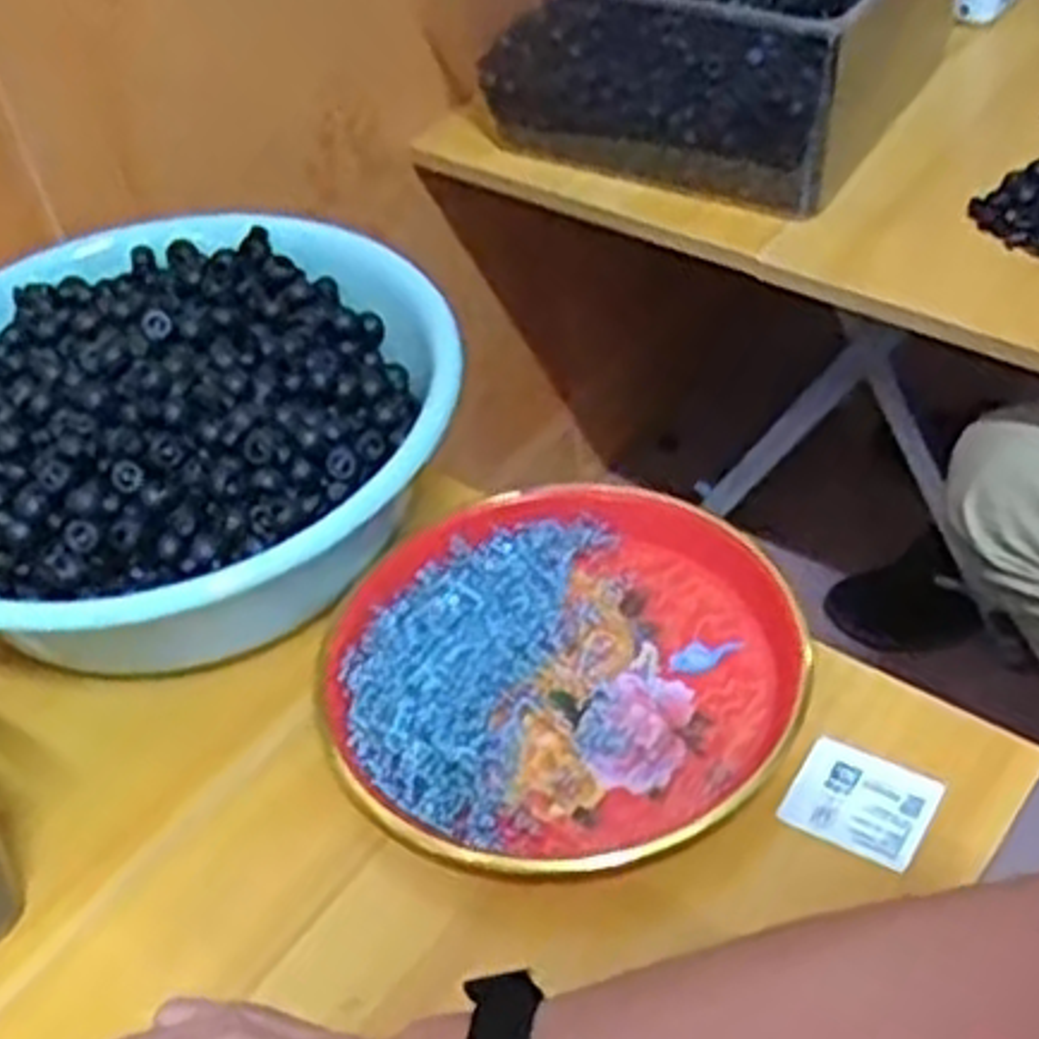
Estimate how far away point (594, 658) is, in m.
0.622
